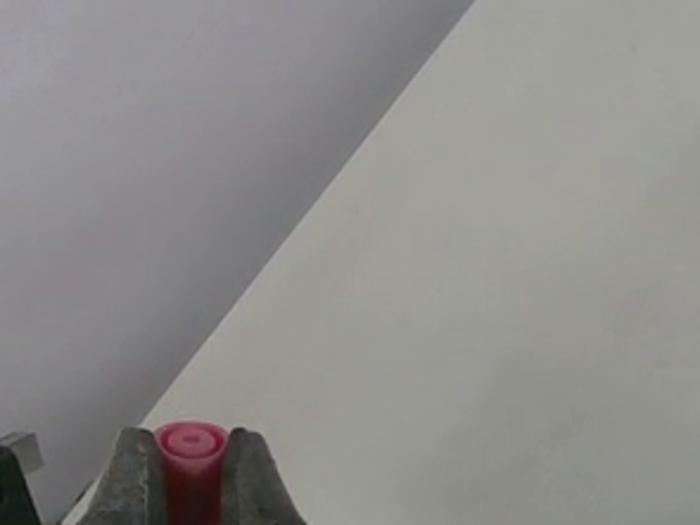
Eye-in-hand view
(1) closer to camera: the spot at pixel (x=245, y=352) or the spot at pixel (x=546, y=483)?
Solution: The spot at pixel (x=546, y=483).
(2) Compared with the spot at pixel (x=198, y=172), is the spot at pixel (x=663, y=260) farther from the camera? Yes or no?
Solution: No.
(3) Determine whether the spot at pixel (x=437, y=395) is located at a distance greater than 40 inches from the camera. Yes or no?
Solution: No.
(4) I want to know how far the spot at pixel (x=689, y=476) is from the camera. Roughly is fine.
Solution: About 18 inches.
(5) how far is the spot at pixel (x=663, y=260) from the spot at pixel (x=546, y=483) in real life
Roughly is fine.
Solution: About 5 inches.
(6) How far does the camera sit from the spot at pixel (x=665, y=222)? Roughly is fine.
Solution: About 22 inches.
